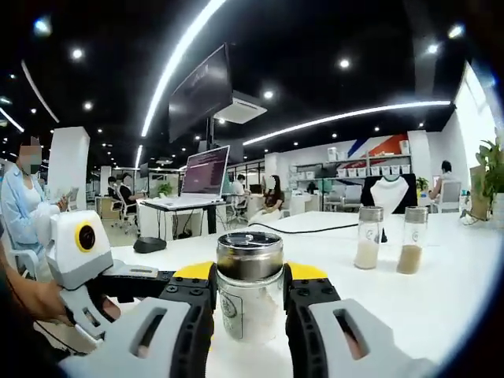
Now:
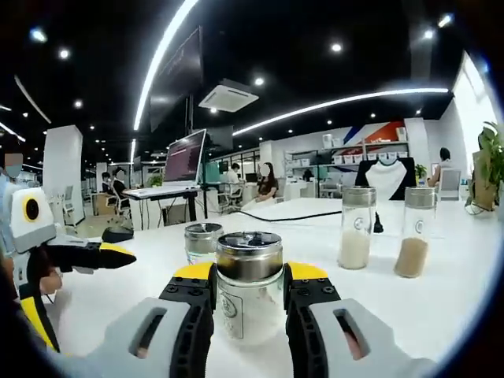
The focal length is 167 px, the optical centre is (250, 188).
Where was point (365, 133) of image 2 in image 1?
[368, 146]
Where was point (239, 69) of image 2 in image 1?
[250, 82]
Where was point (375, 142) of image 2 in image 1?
[378, 155]
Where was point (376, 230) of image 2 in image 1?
[382, 240]
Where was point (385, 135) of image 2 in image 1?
[388, 148]
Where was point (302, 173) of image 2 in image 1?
[306, 186]
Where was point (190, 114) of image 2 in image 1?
[210, 128]
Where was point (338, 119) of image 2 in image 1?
[343, 132]
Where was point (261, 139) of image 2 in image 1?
[266, 151]
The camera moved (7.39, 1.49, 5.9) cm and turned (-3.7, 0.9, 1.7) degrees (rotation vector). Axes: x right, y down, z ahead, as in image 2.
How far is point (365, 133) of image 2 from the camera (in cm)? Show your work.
Same point in image 1: (368, 146)
Lens distortion: too large to triangulate
Estimated depth ≈ 392.6 cm
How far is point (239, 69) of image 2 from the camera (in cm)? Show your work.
Same point in image 1: (250, 82)
Lens distortion: too large to triangulate
Estimated depth ≈ 239.9 cm
